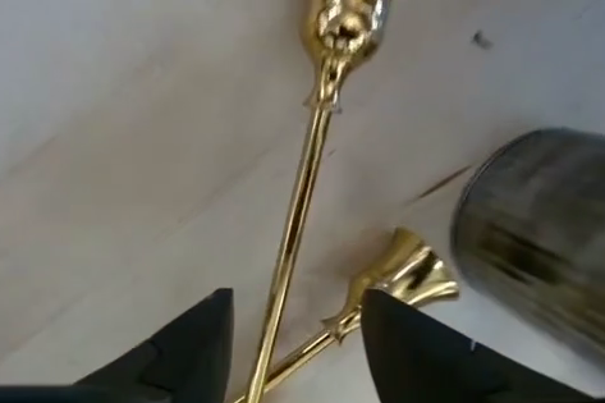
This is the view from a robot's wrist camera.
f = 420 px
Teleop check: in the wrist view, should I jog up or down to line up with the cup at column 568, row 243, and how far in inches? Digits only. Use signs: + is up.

0.4

